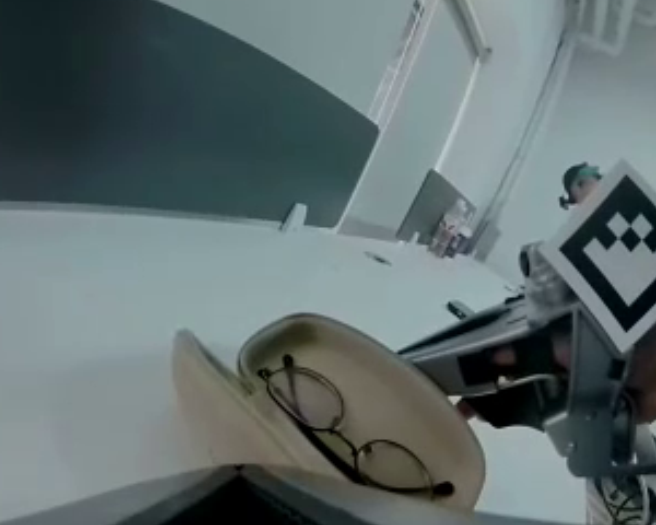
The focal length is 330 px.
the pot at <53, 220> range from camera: No pot visible.
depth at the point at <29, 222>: 252 millimetres.
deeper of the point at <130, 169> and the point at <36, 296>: The point at <130, 169>.
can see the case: Yes.
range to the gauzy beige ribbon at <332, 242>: No gauzy beige ribbon in this image.
